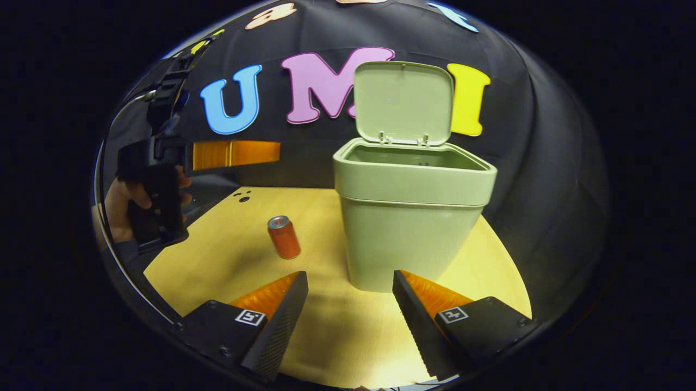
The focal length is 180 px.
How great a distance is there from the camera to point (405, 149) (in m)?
0.32

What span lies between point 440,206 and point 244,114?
677mm

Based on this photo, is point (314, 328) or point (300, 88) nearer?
point (314, 328)

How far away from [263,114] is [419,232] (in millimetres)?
624

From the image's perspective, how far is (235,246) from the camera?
44.3 cm

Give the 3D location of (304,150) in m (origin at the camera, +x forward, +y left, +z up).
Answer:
(0.602, 0.160, 0.215)

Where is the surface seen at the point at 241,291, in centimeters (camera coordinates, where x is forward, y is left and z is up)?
(30.1, 24.9, -23.7)

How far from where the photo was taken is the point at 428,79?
222 millimetres

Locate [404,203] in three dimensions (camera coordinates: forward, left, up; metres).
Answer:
(0.170, -0.057, -0.002)

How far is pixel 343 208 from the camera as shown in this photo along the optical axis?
20.6cm

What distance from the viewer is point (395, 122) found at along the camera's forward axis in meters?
0.30

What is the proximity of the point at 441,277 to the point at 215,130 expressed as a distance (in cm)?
92.8

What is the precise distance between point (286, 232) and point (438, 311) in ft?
1.17

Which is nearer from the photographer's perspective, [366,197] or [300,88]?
[366,197]

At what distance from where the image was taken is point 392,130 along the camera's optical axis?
1.008 feet

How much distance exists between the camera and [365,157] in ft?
1.11

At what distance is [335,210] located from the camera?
61.8cm

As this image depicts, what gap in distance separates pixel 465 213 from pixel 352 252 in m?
0.16

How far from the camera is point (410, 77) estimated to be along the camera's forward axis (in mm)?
229

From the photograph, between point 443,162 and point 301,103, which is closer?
point 443,162

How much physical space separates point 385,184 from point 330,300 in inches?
11.00

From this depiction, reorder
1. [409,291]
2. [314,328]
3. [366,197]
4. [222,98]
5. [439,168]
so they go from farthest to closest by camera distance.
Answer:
[222,98], [314,328], [366,197], [439,168], [409,291]

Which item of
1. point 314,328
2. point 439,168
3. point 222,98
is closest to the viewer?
point 439,168
